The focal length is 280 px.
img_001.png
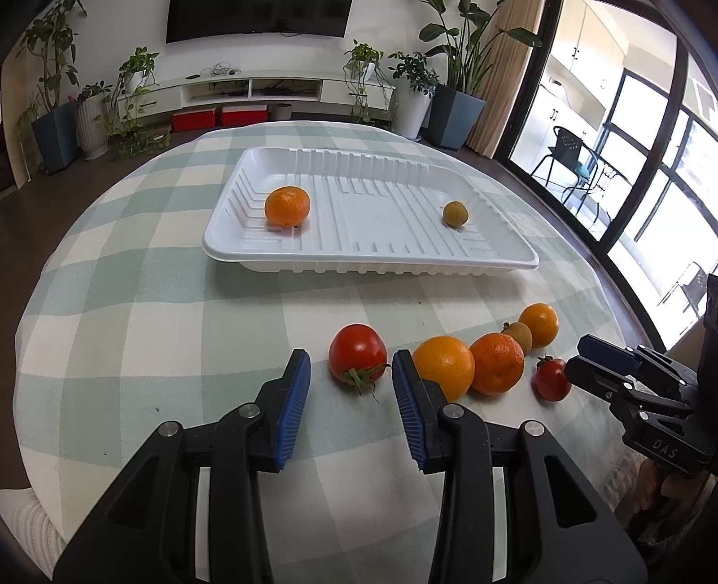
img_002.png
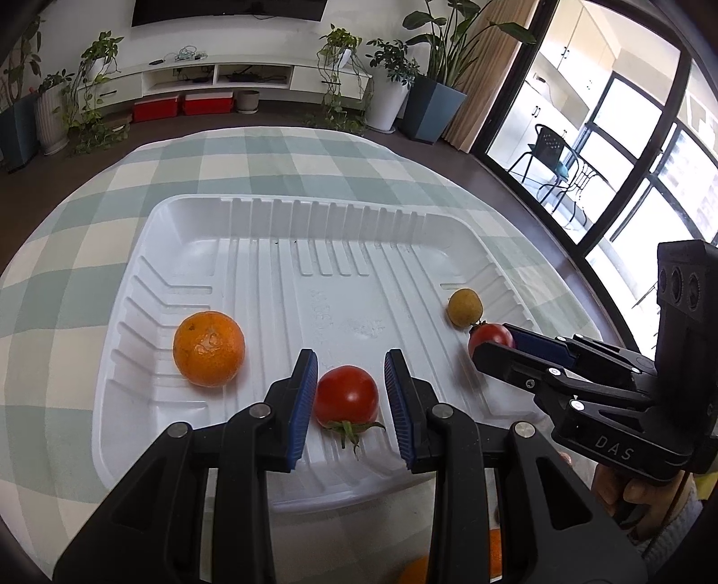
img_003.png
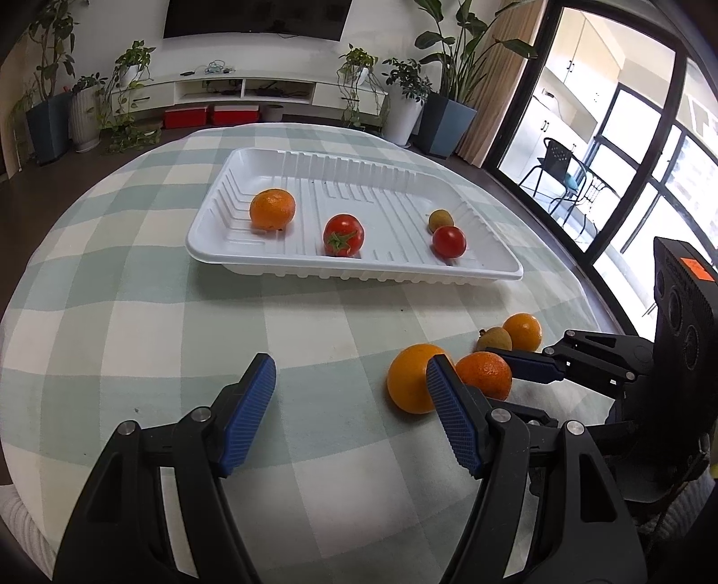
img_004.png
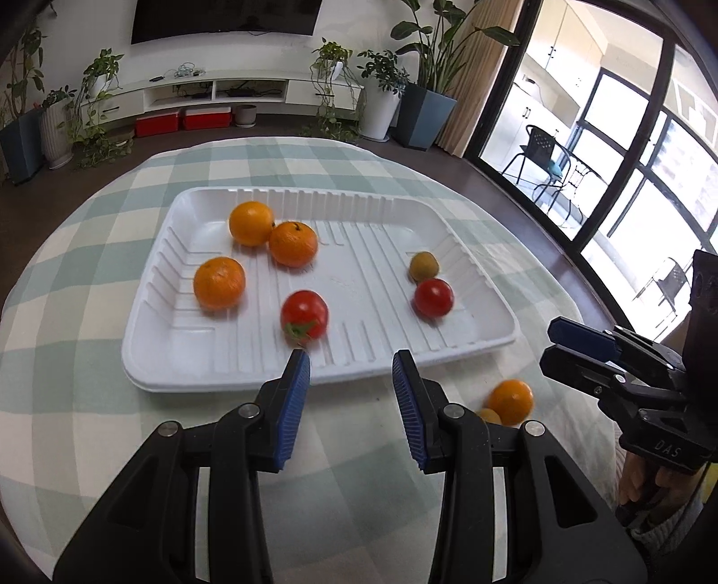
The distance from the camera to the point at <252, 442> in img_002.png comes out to 6 centimetres.
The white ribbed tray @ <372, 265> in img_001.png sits 19 centimetres from the camera.
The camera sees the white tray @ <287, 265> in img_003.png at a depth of 17 centimetres.
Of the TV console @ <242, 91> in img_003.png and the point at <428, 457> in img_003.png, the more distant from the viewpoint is the TV console @ <242, 91> in img_003.png.
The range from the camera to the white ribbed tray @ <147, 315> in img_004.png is 15 centimetres.
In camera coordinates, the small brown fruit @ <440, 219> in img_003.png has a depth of 29 centimetres.
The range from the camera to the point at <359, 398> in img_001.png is 15 centimetres.
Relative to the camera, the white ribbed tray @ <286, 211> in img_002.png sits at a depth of 21 centimetres.
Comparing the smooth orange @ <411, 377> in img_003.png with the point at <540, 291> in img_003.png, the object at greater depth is the point at <540, 291> in img_003.png.
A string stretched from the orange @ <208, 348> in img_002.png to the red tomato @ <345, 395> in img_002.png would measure 7 centimetres.
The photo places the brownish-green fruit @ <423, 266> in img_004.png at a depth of 25 centimetres.
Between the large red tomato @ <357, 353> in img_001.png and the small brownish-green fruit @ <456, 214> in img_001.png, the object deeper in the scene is the small brownish-green fruit.
